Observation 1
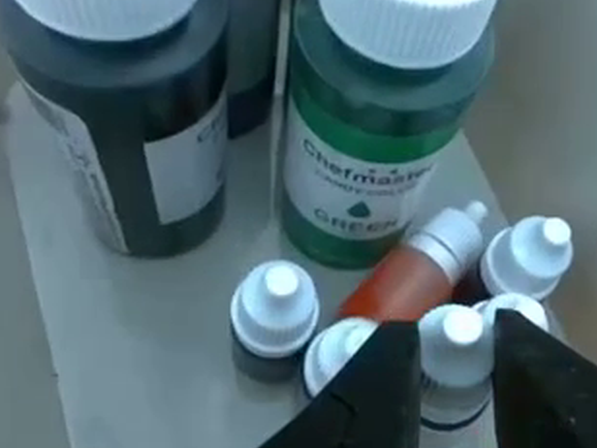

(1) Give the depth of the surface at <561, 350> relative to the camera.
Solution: The distance from the camera to the surface at <561, 350> comes out to 0.081 m.
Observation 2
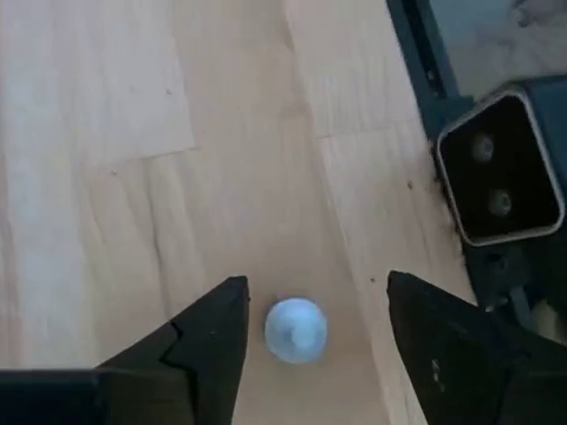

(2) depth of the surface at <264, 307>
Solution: The surface at <264, 307> has a depth from the camera of 0.138 m.
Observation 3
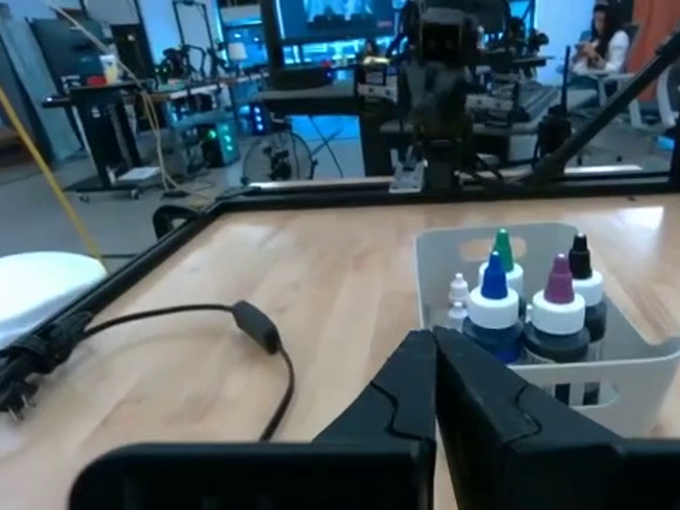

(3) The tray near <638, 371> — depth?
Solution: From the lens, the tray near <638, 371> is about 0.213 m away.
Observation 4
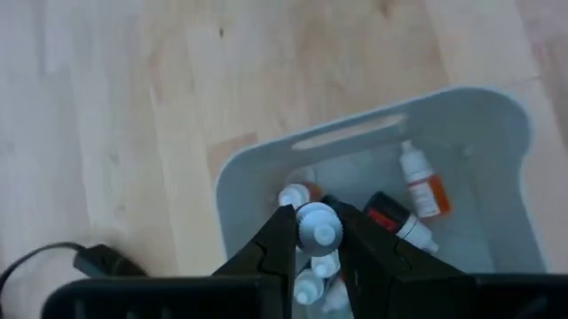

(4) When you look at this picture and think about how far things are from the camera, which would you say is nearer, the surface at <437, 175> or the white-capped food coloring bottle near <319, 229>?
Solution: Between the surface at <437, 175> and the white-capped food coloring bottle near <319, 229>, the one closer to the camera is the white-capped food coloring bottle near <319, 229>.
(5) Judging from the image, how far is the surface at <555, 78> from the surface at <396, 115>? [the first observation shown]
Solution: The real-world distance between the surface at <555, 78> and the surface at <396, 115> is approximately 0.066 m.
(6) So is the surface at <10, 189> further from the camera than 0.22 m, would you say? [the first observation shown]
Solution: no
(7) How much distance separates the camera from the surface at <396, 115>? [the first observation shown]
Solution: The range from the camera to the surface at <396, 115> is 0.099 m.
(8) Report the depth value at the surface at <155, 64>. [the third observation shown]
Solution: The estimated depth of the surface at <155, 64> from the camera is 4.286 m.
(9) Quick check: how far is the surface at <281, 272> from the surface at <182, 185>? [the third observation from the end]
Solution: The actual distance between the surface at <281, 272> and the surface at <182, 185> is close to 0.049 m.
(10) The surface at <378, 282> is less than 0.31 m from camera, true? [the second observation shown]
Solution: yes
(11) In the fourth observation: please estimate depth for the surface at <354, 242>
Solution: Along the camera's viewing axis, the surface at <354, 242> is 0.079 m out.
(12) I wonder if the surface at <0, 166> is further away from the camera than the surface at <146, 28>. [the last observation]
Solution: yes
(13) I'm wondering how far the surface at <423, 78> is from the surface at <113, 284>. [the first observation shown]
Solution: The distance of the surface at <113, 284> from the surface at <423, 78> is about 0.098 m.
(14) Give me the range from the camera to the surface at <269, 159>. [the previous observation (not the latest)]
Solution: The z-distance from the camera to the surface at <269, 159> is 3.383 m.
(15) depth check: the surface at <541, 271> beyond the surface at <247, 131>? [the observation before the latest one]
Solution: no
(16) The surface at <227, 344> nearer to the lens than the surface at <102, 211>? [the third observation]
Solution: yes
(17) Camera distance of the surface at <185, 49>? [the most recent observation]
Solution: The camera sees the surface at <185, 49> at a depth of 0.261 m.
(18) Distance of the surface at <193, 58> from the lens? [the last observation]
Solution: The surface at <193, 58> is at a depth of 0.257 m.
